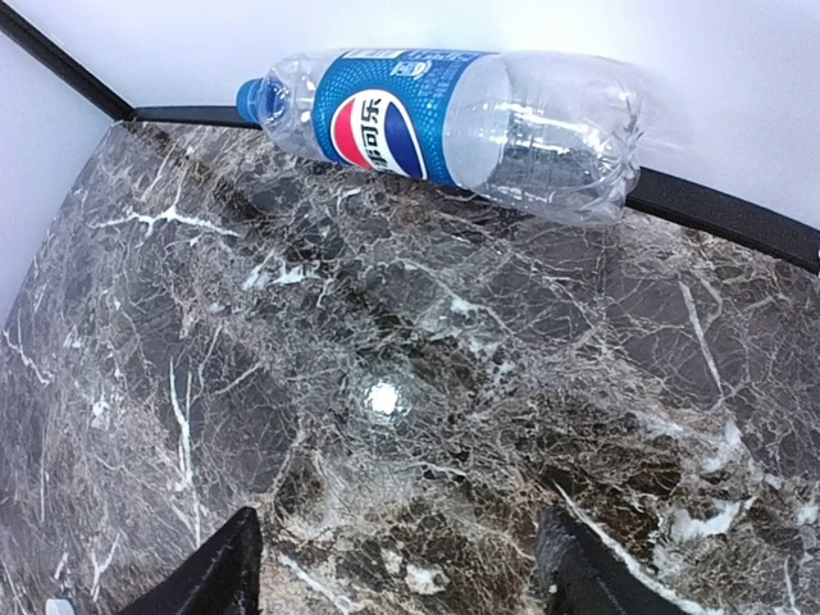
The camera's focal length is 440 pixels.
Seen from the wrist camera, should the robot steer its gripper right or left to retreat from the blue cap at x=249, y=92? Answer in JSON. -> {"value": "right"}
Suppose the arm on whichever side of the frame is closer handles the blue cap at x=249, y=92. Is that the left-side arm? Answer in JSON. -> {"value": "yes"}
In the camera's image, would moving the white barcode straight to the right head it toward the Pepsi bottle at x=533, y=131? Answer in JSON. -> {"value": "yes"}
Using a camera frame where z increases straight out from the lens, is the z value of the blue cap at x=249, y=92 smaller than that of the Pepsi bottle at x=533, y=131? Answer in JSON. -> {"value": "no"}
